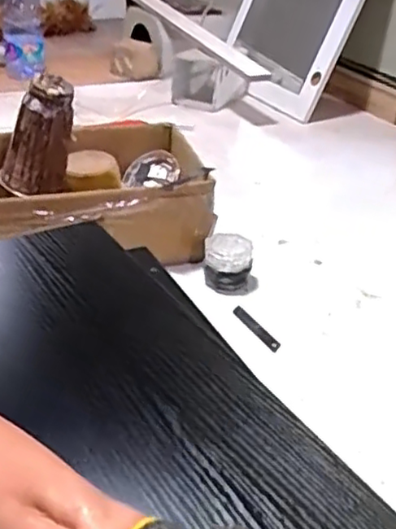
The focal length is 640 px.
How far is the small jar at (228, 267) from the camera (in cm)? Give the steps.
Opposite edges: (228, 232), (228, 294)
True size ≈ 8.5 cm
Apparent size = 294 − 232 = 62 px
Depth = focal length × true size / apparent size = 640 × 8.5 / 62 = 87.7 cm
